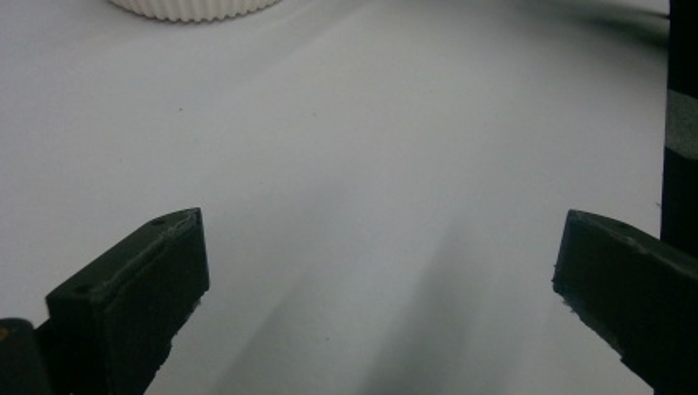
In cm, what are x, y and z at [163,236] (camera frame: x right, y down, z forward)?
(-3.8, 0.8, 7.3)

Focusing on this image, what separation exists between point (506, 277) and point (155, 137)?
16.7 centimetres

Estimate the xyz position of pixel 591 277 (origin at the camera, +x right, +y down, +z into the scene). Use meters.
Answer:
(0.054, 0.018, 0.079)

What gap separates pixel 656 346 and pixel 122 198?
0.560 ft

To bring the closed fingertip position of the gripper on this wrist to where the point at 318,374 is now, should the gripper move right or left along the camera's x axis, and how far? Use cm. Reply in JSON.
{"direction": "left", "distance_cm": 2.0}

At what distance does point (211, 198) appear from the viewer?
150mm

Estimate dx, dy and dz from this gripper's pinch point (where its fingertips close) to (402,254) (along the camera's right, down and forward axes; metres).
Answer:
(0.012, 0.015, 0.032)

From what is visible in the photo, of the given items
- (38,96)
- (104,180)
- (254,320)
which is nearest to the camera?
(254,320)

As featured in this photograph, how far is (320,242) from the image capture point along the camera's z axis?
0.144 metres

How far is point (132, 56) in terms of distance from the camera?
0.197m

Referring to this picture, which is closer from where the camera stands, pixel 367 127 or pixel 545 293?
pixel 545 293

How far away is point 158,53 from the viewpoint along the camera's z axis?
0.662 ft

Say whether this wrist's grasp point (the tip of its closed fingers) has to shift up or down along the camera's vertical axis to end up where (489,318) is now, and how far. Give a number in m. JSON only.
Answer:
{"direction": "down", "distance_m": 0.038}

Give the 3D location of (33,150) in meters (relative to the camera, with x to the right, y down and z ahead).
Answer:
(-0.136, -0.020, 0.153)

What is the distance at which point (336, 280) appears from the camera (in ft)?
0.443

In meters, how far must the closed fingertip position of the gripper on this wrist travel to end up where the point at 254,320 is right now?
0.056

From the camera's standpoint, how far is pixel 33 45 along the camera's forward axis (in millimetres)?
193

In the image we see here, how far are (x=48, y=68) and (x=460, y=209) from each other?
0.220m

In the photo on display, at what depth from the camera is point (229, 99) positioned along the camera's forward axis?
18.6 centimetres

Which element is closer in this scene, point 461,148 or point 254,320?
point 254,320

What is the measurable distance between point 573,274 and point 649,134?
0.191 meters

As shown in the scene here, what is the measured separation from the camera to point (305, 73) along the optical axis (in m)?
0.207

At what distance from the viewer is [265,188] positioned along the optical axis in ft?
0.512

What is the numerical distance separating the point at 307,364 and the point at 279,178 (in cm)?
7.9

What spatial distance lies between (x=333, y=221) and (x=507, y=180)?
3.59 inches

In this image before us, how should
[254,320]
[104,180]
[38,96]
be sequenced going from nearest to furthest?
[254,320] < [104,180] < [38,96]
